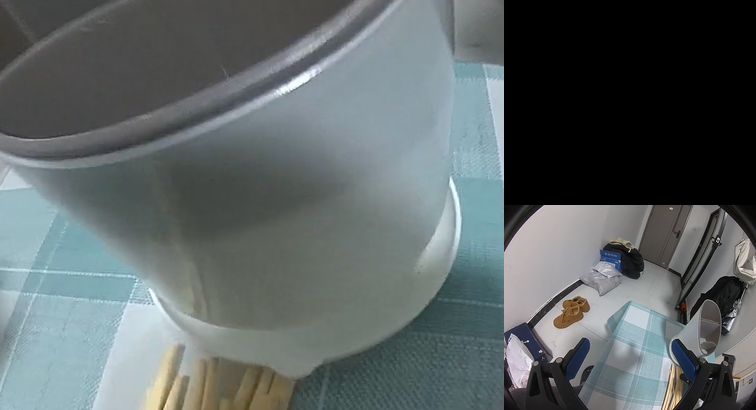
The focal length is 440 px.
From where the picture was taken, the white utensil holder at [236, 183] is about 6.5 cm away.
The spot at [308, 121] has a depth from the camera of 5.8 cm.
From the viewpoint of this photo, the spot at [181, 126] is 5.5 cm away.
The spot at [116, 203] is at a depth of 6.9 cm.
